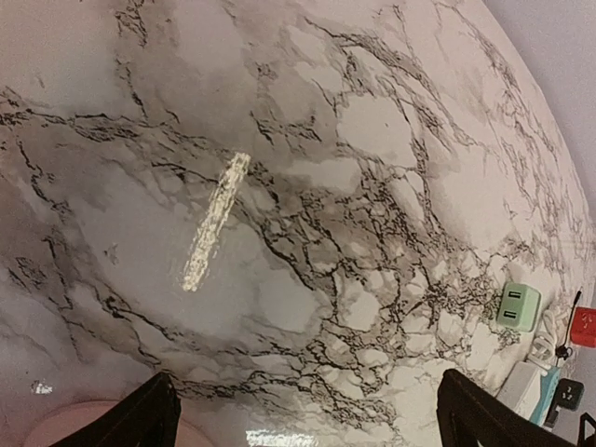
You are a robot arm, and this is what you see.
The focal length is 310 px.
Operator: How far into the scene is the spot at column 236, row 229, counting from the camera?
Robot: roughly 12.7 centimeters
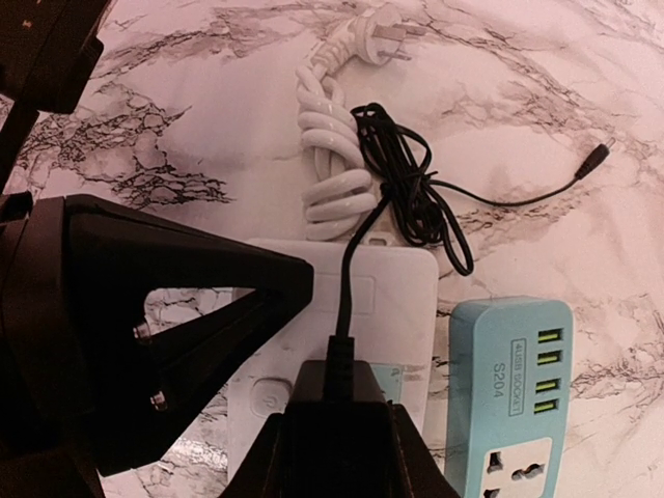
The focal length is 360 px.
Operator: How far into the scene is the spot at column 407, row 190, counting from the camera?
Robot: roughly 14.6 centimeters
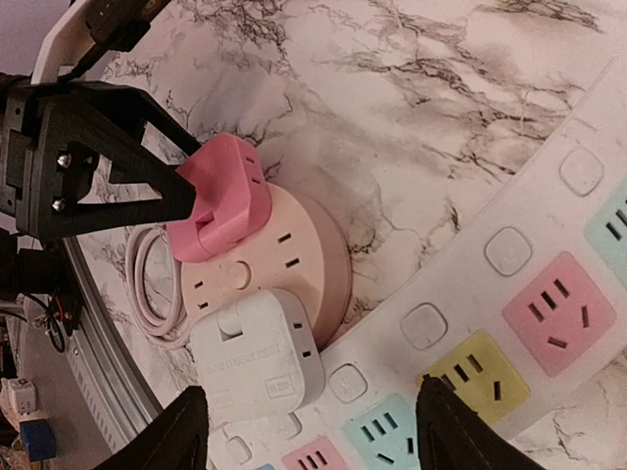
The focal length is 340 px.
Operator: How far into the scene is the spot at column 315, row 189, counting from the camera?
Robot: roughly 18.8 centimeters
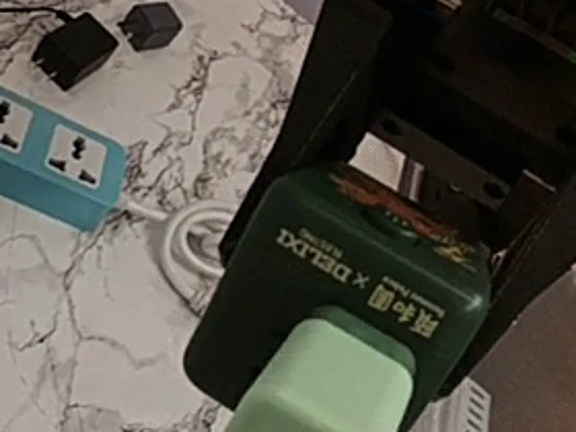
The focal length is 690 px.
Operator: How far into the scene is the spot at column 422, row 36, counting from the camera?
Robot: roughly 19.5 centimeters
